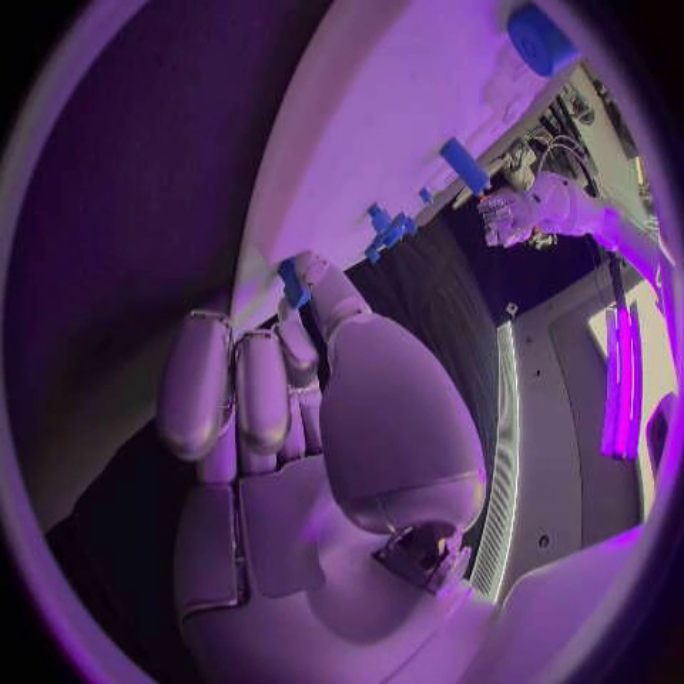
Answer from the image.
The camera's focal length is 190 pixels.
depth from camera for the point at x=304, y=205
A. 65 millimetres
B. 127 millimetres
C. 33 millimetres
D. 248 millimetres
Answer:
A. 65 millimetres
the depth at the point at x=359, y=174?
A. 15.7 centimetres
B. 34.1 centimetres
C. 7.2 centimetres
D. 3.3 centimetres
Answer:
C. 7.2 centimetres
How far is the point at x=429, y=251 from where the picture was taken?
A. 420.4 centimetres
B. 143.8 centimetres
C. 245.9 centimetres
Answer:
B. 143.8 centimetres
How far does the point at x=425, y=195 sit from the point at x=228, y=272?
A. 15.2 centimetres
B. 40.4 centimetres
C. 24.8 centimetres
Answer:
C. 24.8 centimetres
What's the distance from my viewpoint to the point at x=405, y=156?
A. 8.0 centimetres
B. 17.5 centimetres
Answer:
A. 8.0 centimetres
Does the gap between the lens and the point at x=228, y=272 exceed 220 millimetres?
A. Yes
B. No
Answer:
B. No
